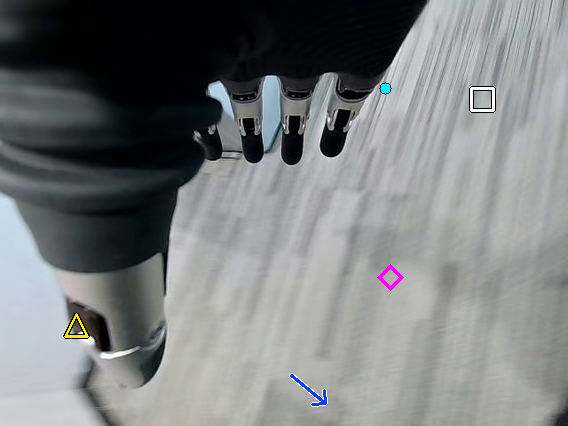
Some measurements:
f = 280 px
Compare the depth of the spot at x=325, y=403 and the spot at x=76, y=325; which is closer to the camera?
The spot at x=76, y=325.
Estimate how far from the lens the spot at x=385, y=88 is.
83.1 centimeters.
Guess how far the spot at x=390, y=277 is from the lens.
67.1 centimeters.
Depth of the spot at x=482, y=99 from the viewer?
68.2 centimeters.
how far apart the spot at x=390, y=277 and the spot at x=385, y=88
55.2 centimeters.
